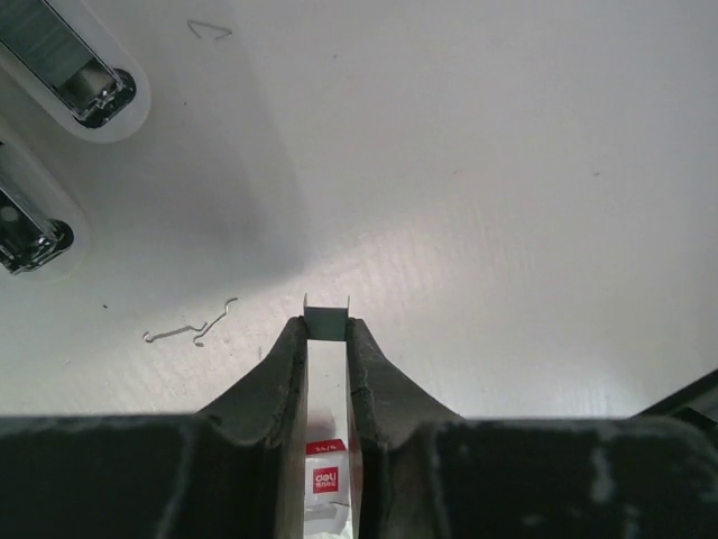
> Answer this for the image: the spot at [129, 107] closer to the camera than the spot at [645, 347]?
yes
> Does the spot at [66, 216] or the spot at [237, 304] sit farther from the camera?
the spot at [237, 304]
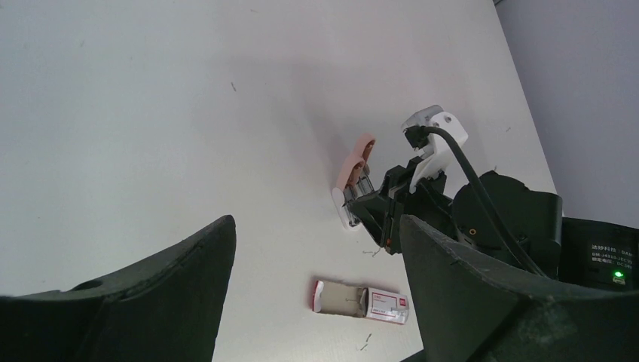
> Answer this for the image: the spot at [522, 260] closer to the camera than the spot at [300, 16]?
yes
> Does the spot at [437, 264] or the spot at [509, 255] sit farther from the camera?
the spot at [509, 255]
